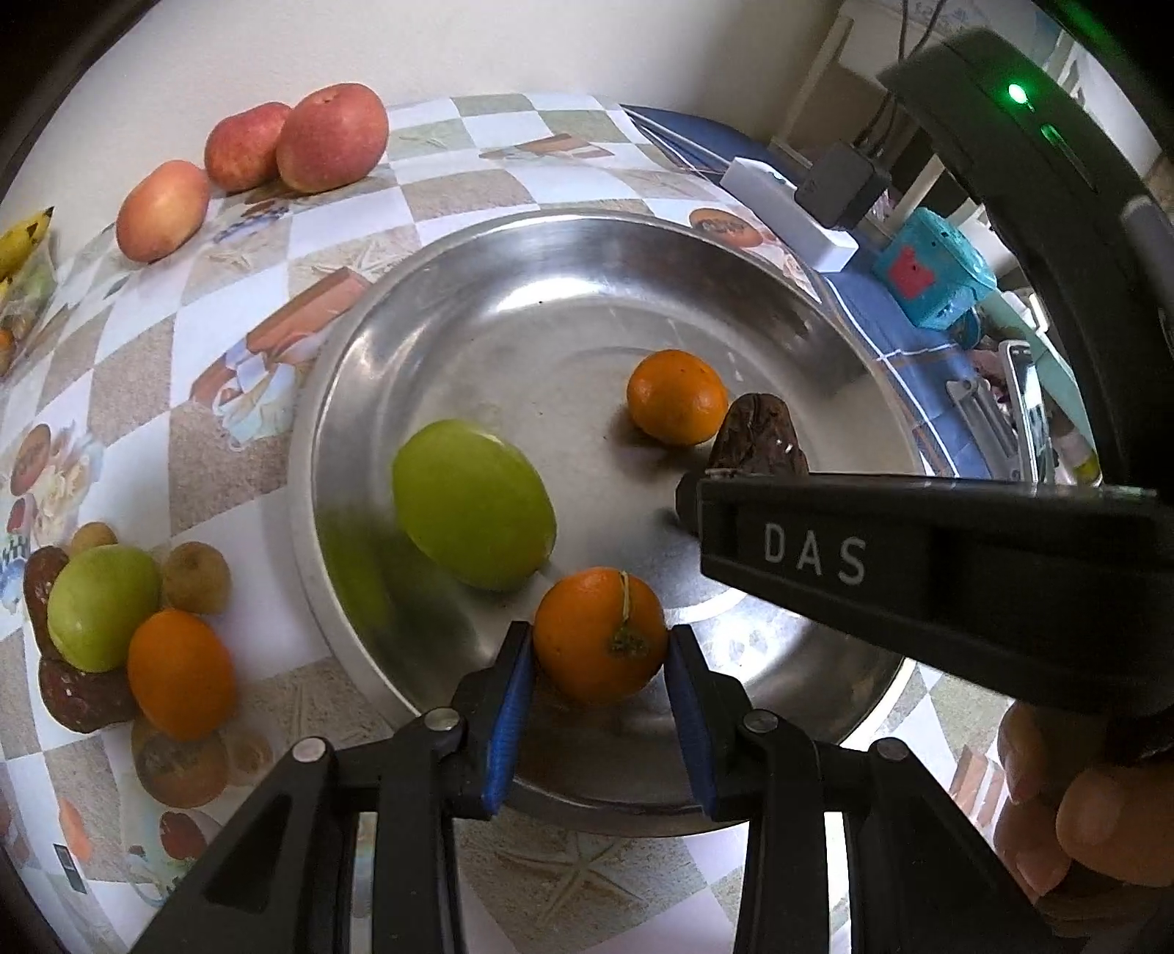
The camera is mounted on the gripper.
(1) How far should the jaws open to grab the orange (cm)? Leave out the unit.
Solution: 3.4
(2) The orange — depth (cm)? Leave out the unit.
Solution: 10.3
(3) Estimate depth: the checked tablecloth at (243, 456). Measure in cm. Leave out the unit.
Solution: 13.0
